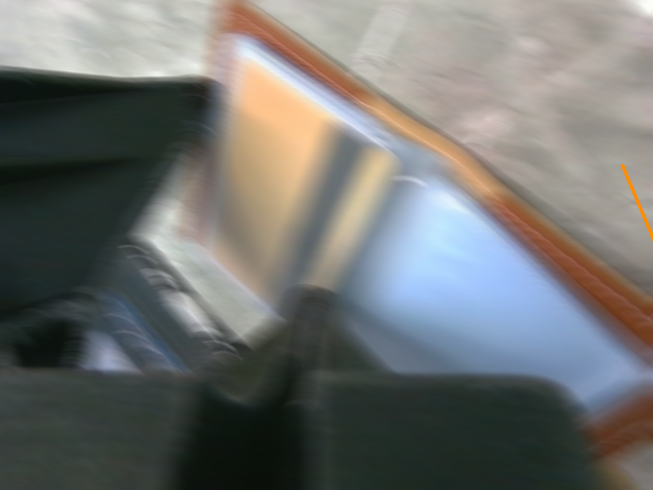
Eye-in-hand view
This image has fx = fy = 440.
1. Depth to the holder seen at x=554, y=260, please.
104 millimeters
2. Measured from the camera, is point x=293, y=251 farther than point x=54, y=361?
Yes
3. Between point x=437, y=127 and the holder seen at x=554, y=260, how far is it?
43 millimeters
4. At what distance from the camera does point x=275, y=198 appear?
148 millimeters
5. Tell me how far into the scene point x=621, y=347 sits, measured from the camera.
102 millimeters
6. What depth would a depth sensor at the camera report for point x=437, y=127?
111 millimeters
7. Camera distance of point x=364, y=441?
30 millimeters
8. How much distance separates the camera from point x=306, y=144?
132 millimeters
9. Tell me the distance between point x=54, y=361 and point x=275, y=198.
78 millimeters
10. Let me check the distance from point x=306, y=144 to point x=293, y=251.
39 millimeters
